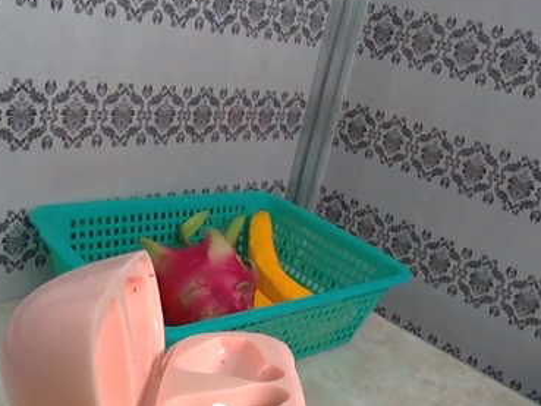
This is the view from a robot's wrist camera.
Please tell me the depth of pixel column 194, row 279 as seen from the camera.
roughly 560mm

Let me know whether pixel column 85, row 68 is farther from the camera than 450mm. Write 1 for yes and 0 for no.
1

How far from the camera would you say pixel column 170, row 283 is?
roughly 572mm

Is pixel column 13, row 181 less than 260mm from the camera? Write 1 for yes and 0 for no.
0

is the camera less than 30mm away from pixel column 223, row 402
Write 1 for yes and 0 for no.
0

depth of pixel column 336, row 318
roughly 603mm

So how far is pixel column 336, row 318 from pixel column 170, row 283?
roughly 177mm

